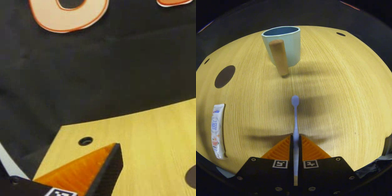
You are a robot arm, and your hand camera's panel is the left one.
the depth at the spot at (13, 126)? The camera is 97.5 cm from the spot at (13, 126).
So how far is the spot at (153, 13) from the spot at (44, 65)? That's roughly 46.5 cm.
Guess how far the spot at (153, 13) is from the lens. Close to 57.4 cm.
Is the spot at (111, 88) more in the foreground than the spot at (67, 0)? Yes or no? No.
